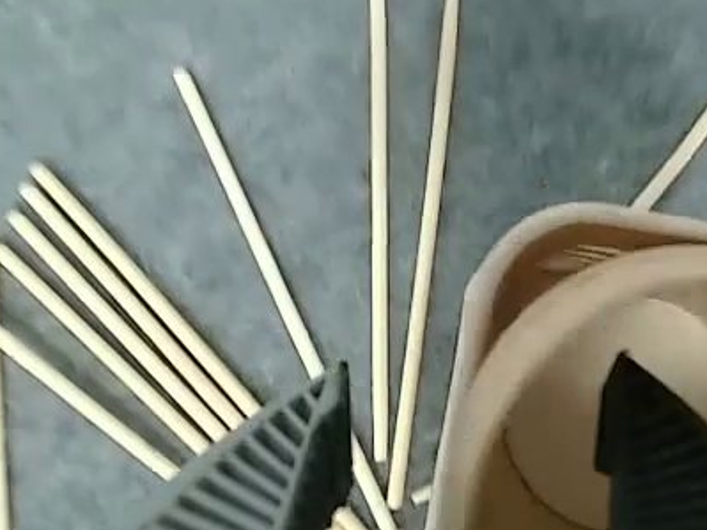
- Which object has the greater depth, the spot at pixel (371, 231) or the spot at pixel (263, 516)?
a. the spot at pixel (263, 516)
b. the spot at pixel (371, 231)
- b.
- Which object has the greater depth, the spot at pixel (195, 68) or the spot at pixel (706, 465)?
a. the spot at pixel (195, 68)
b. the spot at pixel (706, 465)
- a.
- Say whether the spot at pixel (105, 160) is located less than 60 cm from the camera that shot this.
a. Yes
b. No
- a.
